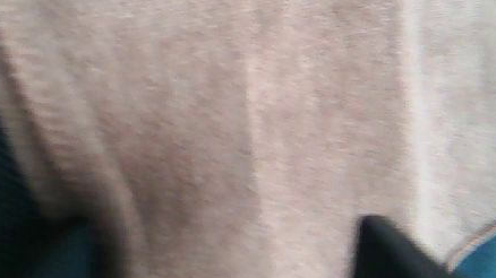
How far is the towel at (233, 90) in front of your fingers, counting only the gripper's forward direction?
3.3 centimetres
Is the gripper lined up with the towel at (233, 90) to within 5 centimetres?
Yep
